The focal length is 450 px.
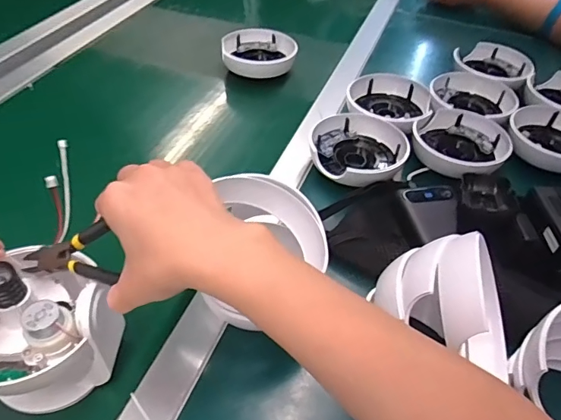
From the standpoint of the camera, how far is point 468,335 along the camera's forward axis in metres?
0.269

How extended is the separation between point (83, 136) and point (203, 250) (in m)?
0.560

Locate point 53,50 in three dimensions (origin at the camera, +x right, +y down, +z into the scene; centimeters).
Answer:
(-37.3, -25.9, 77.0)

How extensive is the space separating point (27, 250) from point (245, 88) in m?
0.449

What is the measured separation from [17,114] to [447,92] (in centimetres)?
61.6

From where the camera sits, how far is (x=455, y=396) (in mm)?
204

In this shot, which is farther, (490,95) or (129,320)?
(490,95)

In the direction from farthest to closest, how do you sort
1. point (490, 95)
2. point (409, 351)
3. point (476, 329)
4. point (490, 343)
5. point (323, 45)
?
point (323, 45)
point (490, 95)
point (490, 343)
point (476, 329)
point (409, 351)

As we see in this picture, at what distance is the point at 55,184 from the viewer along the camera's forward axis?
345 mm

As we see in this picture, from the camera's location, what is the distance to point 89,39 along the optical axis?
80.2cm

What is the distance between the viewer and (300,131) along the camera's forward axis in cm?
62.2

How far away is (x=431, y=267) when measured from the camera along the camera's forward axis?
0.996 ft

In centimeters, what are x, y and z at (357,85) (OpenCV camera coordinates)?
(11.1, -17.6, 66.5)

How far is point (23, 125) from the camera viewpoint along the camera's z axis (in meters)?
0.665

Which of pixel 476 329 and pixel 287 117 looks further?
pixel 287 117

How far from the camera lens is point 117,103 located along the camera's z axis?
2.436 ft

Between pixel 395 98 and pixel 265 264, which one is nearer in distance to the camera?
pixel 265 264

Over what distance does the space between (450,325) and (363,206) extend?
234 millimetres

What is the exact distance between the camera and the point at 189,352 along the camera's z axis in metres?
0.419

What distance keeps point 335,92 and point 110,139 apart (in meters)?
0.356

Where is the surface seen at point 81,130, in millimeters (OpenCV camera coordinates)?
(-306, -119, 709)

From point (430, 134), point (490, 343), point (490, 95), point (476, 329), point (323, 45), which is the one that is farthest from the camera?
point (323, 45)

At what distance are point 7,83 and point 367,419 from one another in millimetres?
711
